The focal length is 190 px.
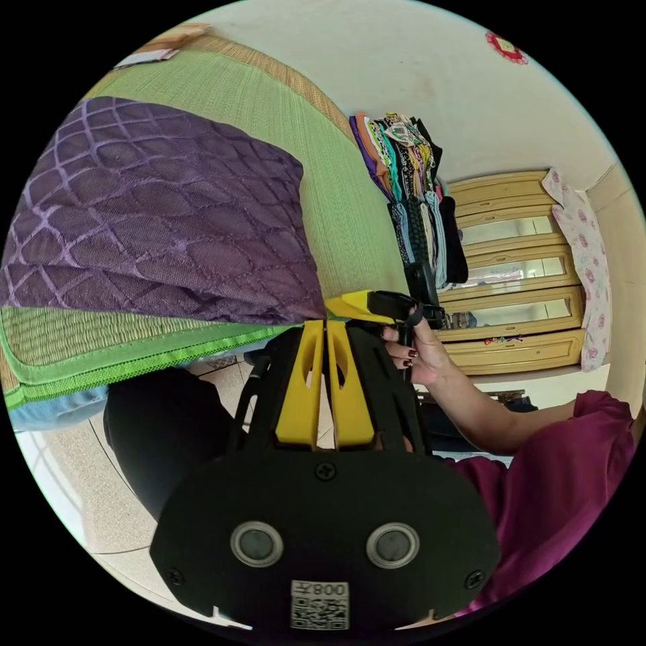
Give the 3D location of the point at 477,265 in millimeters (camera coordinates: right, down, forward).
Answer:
(1707, -724, 1661)

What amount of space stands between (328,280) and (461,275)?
949mm

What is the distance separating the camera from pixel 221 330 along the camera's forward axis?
0.217 meters

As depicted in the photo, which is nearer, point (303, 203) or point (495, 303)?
point (303, 203)

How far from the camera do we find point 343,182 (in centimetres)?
56.7

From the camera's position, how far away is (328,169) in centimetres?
49.2

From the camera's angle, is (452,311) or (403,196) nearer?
(403,196)

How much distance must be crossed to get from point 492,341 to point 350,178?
219.4 cm

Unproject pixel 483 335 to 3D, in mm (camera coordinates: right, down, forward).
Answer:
(1805, 65, 1731)

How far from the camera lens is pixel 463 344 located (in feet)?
6.193

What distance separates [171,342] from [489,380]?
271.9 centimetres

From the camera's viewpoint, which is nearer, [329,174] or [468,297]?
[329,174]

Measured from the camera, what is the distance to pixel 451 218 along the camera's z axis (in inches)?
32.14

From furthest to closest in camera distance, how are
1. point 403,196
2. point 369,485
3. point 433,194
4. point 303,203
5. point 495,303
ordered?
point 495,303 > point 403,196 > point 433,194 > point 303,203 > point 369,485

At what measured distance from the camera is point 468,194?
1432mm

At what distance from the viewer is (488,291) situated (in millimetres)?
1647

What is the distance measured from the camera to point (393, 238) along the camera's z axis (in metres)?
0.963

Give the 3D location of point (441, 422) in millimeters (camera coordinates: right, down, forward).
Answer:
(785, 631, 1065)

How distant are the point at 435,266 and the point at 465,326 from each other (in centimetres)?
140.9

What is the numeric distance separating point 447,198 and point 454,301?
146.0 centimetres

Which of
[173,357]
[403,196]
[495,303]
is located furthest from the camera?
[495,303]

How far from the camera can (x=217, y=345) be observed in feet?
0.694

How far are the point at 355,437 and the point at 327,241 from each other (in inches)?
17.85
